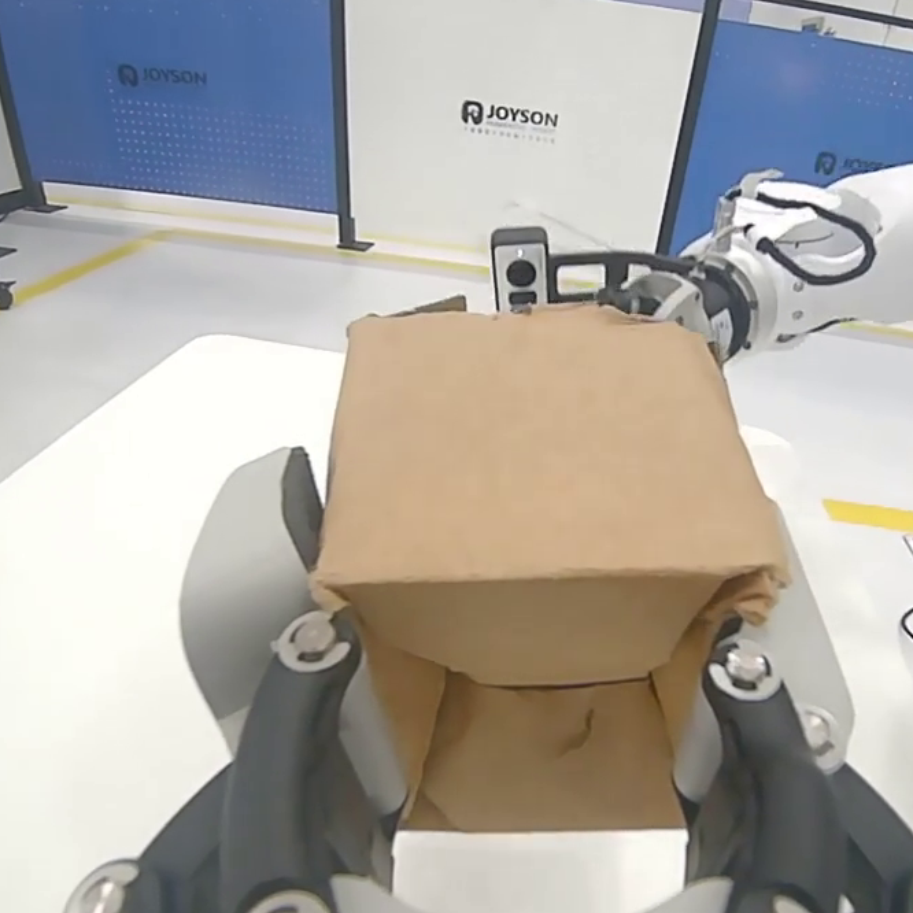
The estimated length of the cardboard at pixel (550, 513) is 4.1in.
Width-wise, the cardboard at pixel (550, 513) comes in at 2.7in.
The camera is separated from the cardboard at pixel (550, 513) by 4.1in.
